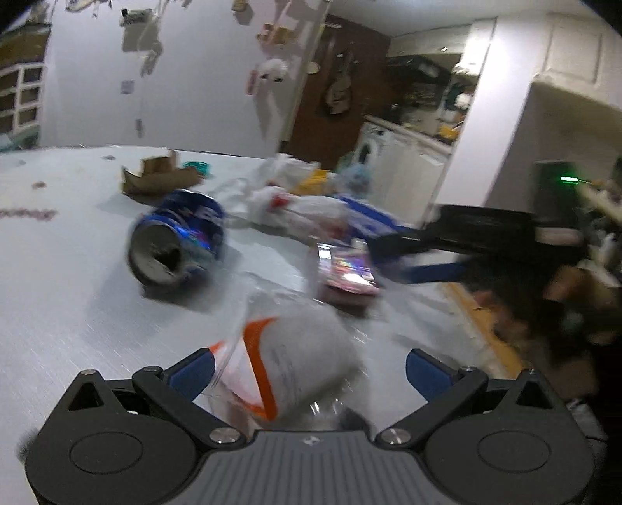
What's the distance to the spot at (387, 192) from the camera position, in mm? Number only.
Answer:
2335
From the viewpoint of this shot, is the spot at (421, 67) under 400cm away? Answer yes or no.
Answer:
yes
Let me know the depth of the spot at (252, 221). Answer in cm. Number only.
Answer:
35.8
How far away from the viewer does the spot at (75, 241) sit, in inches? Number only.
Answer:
9.3
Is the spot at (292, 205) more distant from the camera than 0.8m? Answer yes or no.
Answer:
no
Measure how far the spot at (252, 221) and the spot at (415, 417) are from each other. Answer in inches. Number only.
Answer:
12.9
